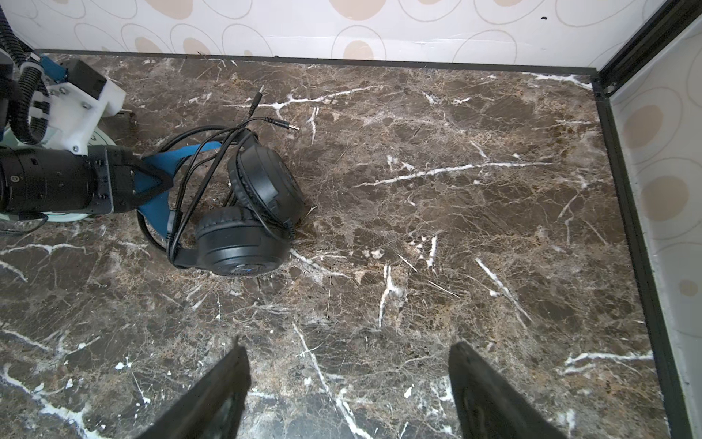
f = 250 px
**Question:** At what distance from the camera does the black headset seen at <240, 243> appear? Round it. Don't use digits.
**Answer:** Twenty-four centimetres

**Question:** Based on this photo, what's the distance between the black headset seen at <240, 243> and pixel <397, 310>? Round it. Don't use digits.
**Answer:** Nineteen centimetres

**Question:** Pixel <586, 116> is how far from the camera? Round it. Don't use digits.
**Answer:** Thirty-six centimetres

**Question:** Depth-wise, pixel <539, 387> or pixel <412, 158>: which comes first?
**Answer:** Pixel <539, 387>

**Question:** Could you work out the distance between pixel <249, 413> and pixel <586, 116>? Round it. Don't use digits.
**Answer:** Fifty-eight centimetres

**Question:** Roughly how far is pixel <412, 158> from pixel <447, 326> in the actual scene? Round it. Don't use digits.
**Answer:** Twenty-two centimetres

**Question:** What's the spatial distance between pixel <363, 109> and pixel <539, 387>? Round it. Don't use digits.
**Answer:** Forty-one centimetres

